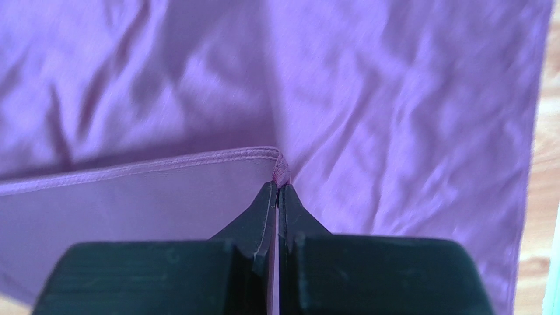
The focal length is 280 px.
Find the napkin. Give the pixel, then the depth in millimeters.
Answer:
[394,99], 195 millimeters

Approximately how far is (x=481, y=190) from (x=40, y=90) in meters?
0.319

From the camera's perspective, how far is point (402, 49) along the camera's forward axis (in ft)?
0.612

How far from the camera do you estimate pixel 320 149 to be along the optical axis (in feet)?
0.657

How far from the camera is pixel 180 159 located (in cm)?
19.4

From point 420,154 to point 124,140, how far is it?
209 mm

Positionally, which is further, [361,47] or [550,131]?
[550,131]

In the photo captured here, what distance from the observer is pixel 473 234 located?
229mm

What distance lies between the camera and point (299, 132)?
0.642ft

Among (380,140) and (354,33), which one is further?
(380,140)

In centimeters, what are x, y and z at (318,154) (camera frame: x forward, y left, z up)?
(20.1, -3.0, 0.1)

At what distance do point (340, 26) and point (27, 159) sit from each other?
0.735 feet

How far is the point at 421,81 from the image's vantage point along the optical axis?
0.193 m

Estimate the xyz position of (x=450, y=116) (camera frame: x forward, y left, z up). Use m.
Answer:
(0.201, -0.125, 0.029)

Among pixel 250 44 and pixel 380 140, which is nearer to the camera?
pixel 250 44

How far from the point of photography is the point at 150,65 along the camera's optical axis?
17.6cm

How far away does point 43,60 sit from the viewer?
0.556ft

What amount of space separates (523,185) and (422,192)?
81mm
